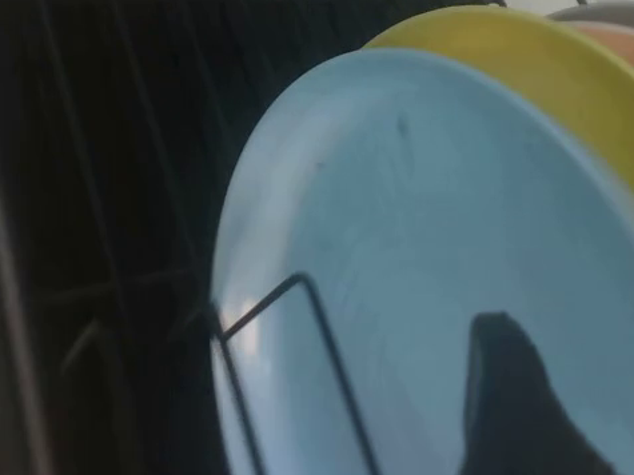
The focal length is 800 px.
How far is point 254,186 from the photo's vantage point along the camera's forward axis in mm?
254

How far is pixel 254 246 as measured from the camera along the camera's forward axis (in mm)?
262

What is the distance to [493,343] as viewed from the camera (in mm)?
101

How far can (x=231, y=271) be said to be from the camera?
26.8cm

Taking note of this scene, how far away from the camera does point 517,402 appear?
8.6cm

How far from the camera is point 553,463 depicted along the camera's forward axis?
0.074 metres

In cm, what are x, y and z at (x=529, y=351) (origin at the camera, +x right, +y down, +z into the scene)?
(2.6, 1.4, 9.9)

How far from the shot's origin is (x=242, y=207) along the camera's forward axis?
259mm

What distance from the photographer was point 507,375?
9.2 centimetres

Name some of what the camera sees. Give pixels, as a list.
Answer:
- plate (423,272)
